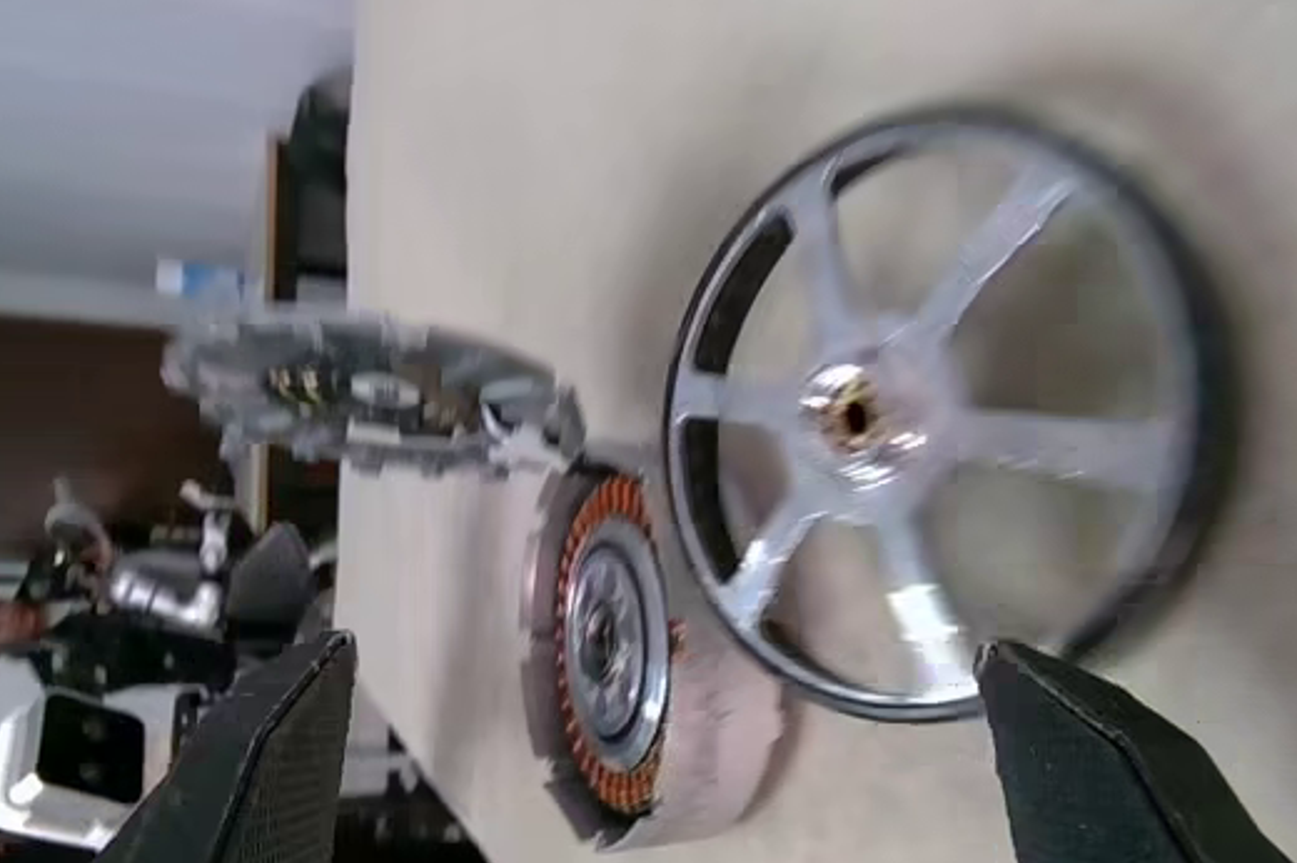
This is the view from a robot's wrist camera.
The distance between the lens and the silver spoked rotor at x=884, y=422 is 13 centimetres.
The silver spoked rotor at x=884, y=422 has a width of 9 centimetres.
